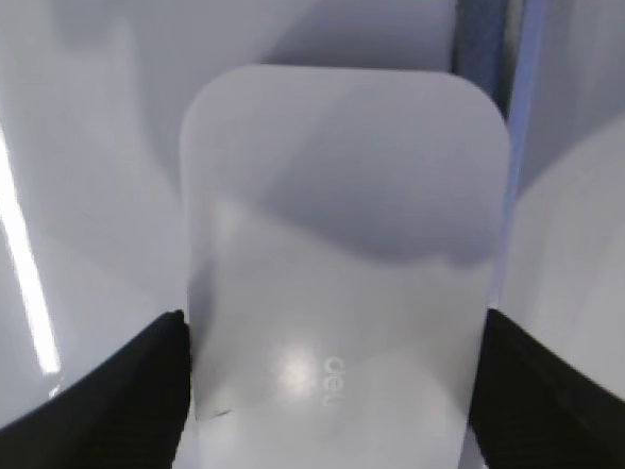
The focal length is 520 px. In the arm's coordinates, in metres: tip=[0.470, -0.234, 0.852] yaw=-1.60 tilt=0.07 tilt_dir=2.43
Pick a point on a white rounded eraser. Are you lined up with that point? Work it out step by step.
White rounded eraser: pixel (338, 285)
Where the gripper would land: (325, 343)
Offset right in the image ~ 0.002 m
Offset up in the image ~ 0.022 m
Image right, in the arm's axes = (cos(yaw), sin(yaw)) = (cos(-1.60), sin(-1.60)) = (-0.029, -1.000)
Image up, in the arm's axes = (-sin(yaw), cos(yaw)) = (1.000, -0.029)
Move = offset right * image right + offset up * image up = 0.002 * (-0.029, -1.000) + 0.022 * (1.000, -0.029) = (0.022, -0.003) m
Goal = tip + move = (0.470, -0.234) + (0.022, -0.003) = (0.492, -0.237) m
Length of the move = sqrt(0.022**2 + (-0.003)**2) = 0.022 m
Lined up (within 0.02 m)? 0.022 >= 0.02, so no
